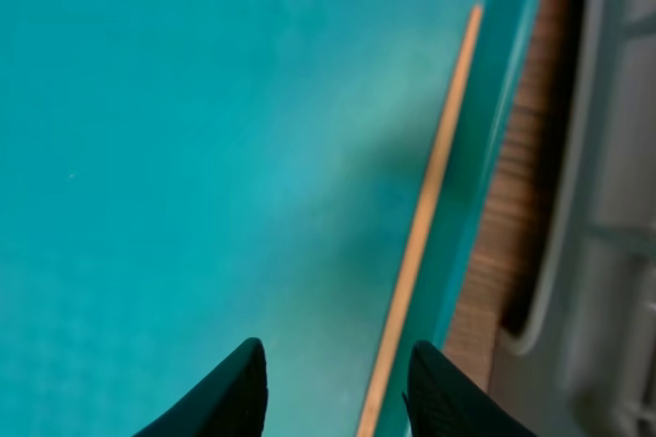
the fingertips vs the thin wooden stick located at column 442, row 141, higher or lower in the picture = lower
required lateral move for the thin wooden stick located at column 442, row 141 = right
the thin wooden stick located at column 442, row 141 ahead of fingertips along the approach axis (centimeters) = 8
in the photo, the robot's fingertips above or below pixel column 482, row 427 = above
